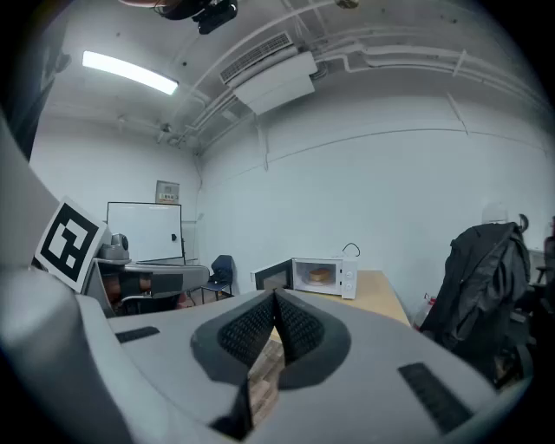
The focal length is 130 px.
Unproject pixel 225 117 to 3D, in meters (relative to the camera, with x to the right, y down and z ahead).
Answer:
(-0.869, -1.734, 1.744)

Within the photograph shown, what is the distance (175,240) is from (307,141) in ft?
7.529

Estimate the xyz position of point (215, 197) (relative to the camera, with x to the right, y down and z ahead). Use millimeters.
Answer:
(-1082, -434, 2141)

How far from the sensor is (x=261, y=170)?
65.74 inches

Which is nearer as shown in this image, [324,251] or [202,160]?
[324,251]

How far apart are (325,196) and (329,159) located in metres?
0.408

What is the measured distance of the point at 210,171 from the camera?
2262 millimetres

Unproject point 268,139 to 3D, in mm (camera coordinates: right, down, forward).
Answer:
(-127, -1151, 1637)

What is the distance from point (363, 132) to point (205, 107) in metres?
2.091

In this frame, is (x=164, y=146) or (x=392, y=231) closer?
(x=392, y=231)

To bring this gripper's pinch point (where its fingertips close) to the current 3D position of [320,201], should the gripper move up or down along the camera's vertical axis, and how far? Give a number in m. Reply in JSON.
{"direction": "up", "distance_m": 0.264}

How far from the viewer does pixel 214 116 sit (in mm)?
1600

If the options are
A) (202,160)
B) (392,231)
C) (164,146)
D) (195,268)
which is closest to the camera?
(195,268)

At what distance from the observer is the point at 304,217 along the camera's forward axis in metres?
1.381

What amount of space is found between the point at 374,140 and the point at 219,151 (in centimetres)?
239.0

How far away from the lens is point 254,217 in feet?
5.600

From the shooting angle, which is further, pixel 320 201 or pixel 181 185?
pixel 181 185

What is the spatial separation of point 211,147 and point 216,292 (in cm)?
262.1

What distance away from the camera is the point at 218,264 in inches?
73.04

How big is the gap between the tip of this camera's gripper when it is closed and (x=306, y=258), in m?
0.757

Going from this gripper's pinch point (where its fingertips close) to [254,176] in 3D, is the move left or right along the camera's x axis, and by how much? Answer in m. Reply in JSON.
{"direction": "left", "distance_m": 0.308}

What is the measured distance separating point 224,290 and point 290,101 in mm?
3095

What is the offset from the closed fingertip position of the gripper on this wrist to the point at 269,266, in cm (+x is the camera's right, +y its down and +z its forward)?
(-3.8, 18.7, 57.6)

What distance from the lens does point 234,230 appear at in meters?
1.890

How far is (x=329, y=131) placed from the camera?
1240 mm

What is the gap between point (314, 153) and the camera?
4.352 ft

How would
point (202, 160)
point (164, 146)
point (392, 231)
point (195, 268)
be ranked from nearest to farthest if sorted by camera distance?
point (195, 268), point (392, 231), point (164, 146), point (202, 160)
